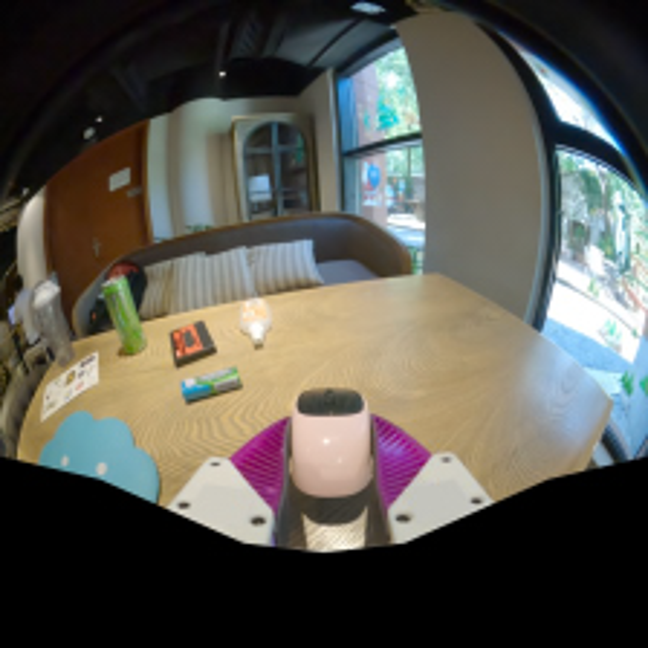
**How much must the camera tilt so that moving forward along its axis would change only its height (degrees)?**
61

